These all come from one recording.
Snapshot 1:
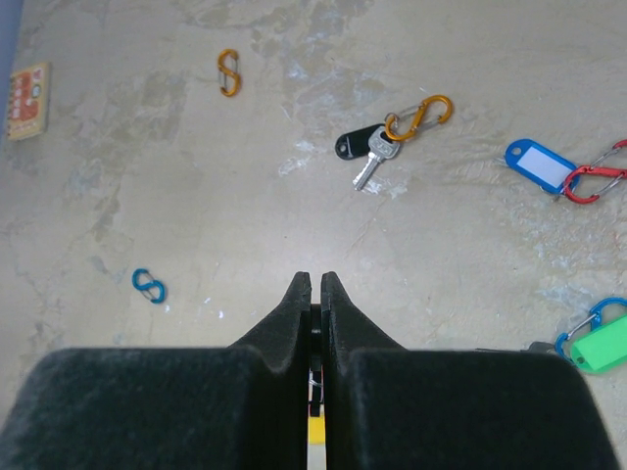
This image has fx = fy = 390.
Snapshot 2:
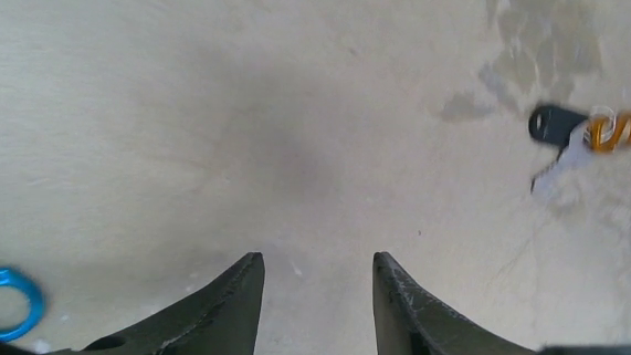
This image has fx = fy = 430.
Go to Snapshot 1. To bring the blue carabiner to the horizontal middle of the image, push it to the left.
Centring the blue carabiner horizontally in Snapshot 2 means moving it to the right.
